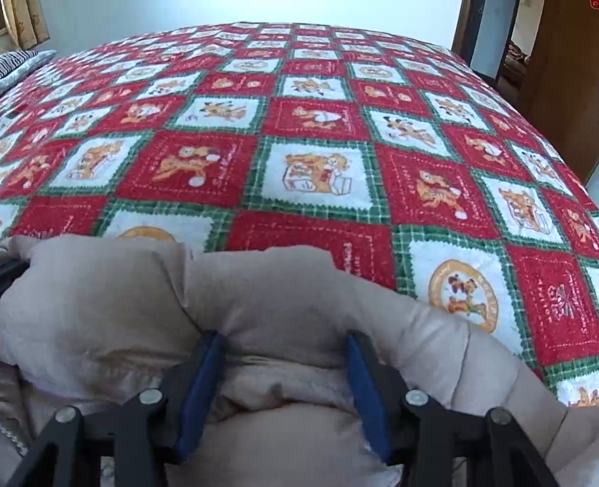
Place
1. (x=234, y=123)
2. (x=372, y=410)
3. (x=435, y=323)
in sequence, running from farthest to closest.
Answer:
1. (x=234, y=123)
2. (x=435, y=323)
3. (x=372, y=410)

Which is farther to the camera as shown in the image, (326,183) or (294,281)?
(326,183)

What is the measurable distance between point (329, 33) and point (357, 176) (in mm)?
742

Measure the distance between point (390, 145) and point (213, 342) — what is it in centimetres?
24.5

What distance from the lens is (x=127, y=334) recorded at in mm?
91

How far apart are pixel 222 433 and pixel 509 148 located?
43.3 cm

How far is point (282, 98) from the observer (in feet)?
1.081

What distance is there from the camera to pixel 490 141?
316mm

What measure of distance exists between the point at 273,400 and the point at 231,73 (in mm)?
445

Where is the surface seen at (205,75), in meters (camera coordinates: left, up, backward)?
(0.139, 0.261, -0.393)

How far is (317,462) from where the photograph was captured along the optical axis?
7.8 cm

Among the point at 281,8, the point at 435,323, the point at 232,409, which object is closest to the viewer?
the point at 232,409

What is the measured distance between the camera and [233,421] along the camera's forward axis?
0.090 metres

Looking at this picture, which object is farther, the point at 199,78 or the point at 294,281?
the point at 199,78

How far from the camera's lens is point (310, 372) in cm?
10.5

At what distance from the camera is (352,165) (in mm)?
241

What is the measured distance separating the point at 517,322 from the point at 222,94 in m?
0.383

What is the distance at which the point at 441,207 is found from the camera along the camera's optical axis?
8.48 inches

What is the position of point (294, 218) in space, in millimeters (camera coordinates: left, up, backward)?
(3, 16, -195)

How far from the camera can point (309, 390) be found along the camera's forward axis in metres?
0.099

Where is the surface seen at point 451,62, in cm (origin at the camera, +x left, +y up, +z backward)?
(-41.3, 49.1, -62.3)

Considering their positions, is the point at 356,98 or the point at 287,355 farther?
the point at 356,98

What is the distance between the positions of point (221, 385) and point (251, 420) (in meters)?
0.017
